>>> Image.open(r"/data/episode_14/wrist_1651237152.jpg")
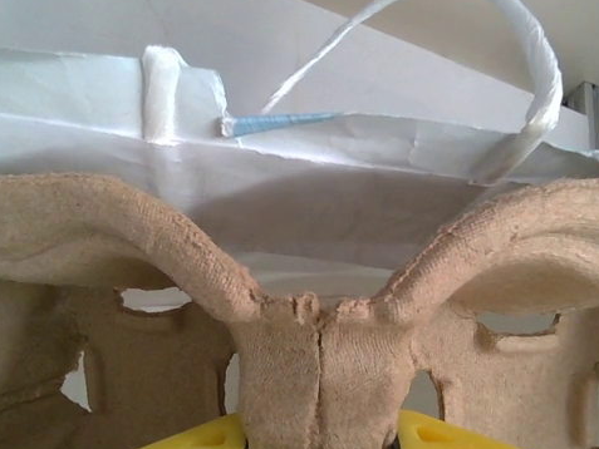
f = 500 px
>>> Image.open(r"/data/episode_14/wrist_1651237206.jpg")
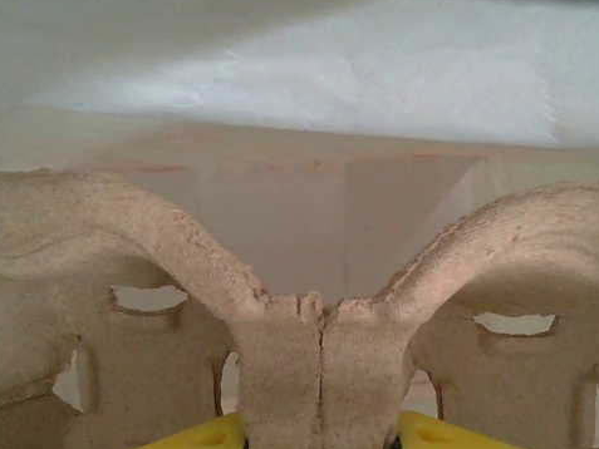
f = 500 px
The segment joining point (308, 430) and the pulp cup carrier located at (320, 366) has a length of 9 mm.
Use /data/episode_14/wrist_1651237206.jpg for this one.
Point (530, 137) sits 266 mm from the camera.
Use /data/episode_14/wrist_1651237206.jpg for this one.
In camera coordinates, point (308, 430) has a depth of 70 mm.
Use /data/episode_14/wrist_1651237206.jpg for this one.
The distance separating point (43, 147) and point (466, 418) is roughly 232 mm.
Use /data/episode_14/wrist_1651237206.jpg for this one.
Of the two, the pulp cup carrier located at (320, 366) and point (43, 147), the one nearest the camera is the pulp cup carrier located at (320, 366).
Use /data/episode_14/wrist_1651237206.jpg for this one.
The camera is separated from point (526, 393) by 112 mm.
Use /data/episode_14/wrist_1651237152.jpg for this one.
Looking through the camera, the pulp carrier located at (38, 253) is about 89 mm away.
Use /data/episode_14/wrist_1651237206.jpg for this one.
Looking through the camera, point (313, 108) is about 259 mm away.
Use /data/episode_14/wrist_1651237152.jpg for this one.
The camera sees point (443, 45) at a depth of 574 mm.
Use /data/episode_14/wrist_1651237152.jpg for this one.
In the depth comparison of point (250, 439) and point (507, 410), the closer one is point (250, 439).
